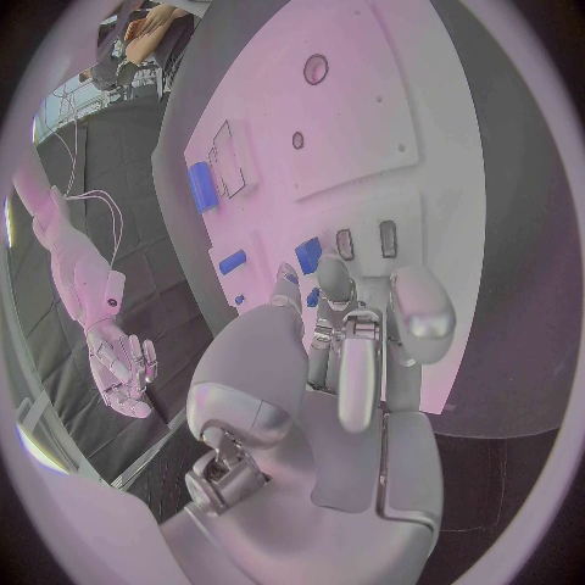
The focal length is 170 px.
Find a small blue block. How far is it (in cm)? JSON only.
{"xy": [310, 252], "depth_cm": 14.3}
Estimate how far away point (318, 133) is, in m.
0.106
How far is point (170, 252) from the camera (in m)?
0.886
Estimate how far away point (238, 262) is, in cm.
21.8
